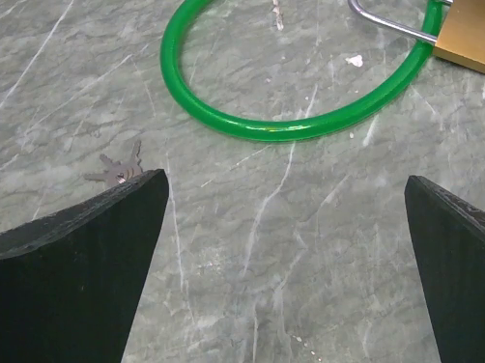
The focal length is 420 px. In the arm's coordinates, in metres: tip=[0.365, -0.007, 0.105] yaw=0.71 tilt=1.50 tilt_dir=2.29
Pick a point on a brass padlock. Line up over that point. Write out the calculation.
Brass padlock: at (472, 41)
Spot straight below the gripper: (313, 263)
Offset right in the picture ≈ 0.106 m
Offset up in the picture ≈ 0.133 m
Picture right, in the arm's axes = (cos(yaw), sin(yaw)) = (cos(0.71), sin(0.71)) = (0.758, 0.652)
Picture up, in the arm's axes = (-sin(yaw), cos(yaw)) = (-0.652, 0.758)
Move = offset right * picture right + offset up * picture up = 0.106 * (0.758, 0.652) + 0.133 * (-0.652, 0.758) = (-0.006, 0.170) m
New position = tip + move = (0.365, -0.007) + (-0.006, 0.170) = (0.359, 0.163) m
Length of the move = sqrt((-0.006)^2 + 0.170^2) = 0.170 m
Lined up to begin with (within 0.02 m)? 0.170 >= 0.02, so no
